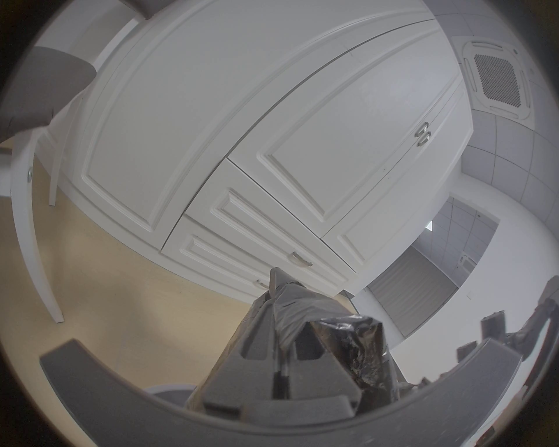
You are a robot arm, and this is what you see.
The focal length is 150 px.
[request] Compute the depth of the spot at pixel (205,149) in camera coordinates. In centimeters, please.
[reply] about 30.3 centimeters
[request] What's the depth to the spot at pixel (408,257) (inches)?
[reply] about 162.5 inches
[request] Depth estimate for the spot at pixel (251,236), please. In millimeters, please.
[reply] about 444 millimeters
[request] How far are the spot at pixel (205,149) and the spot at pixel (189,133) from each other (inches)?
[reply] about 2.0 inches
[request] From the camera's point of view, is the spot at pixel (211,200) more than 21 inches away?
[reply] no
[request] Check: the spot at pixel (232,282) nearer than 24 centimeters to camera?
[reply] no
